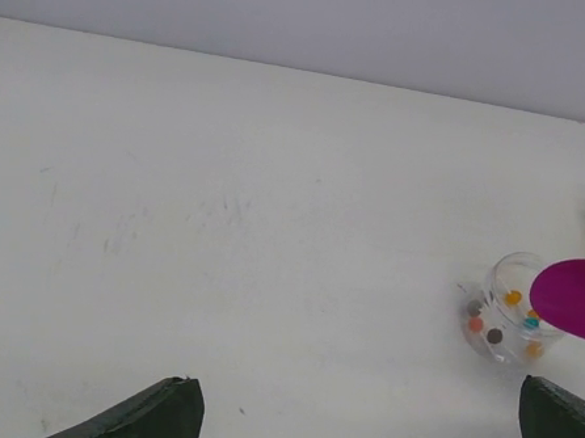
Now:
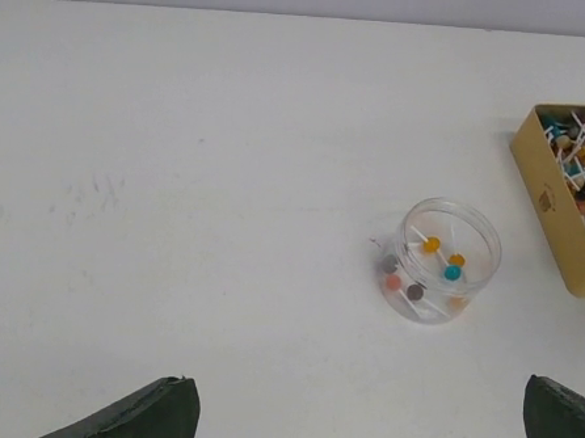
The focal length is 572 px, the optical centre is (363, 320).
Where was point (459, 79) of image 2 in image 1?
[551, 160]
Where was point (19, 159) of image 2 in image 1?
[166, 174]
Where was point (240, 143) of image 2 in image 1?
[351, 187]
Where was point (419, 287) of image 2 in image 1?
[498, 332]
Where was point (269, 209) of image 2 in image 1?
[370, 245]
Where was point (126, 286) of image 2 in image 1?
[240, 291]
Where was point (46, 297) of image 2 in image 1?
[172, 288]
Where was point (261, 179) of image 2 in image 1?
[366, 219]
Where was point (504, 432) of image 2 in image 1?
out of view
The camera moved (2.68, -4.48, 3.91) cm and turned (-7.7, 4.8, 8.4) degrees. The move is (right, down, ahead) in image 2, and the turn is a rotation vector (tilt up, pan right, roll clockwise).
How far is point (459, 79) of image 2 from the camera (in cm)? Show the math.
Match in image 1: (551, 160)
Lens distortion: small
Corrected for the turn = (551, 160) rotated by (7.7, -4.8, -8.4) degrees = (476, 55)
Parallax in y = 55 − 79 = -24 px
Pixels from centre = 55 − 320 = -265 px
Depth = (focal length × move down − pixels from centre × move ahead) ÷ parallax = (572 × (-4.48) − (-265) × 3.91) ÷ (-24) = (-2562.56 − (-1036.15)) ÷ (-24) = -1526.41 ÷ (-24) = 63.6 cm
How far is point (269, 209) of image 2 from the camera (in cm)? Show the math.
Match in image 1: (370, 245)
Lens distortion: small
Corrected for the turn = (370, 245) rotated by (7.7, -4.8, -8.4) degrees = (305, 168)
Parallax in y = 168 − 209 = -41 px
Pixels from centre = 168 − 320 = -152 px
Depth = (focal length × move down − pixels from centre × move ahead) ÷ parallax = (572 × (-4.48) − (-152) × 3.91) ÷ (-41) = (-2562.56 − (-594.32)) ÷ (-41) = -1968.24 ÷ (-41) = 48.0 cm
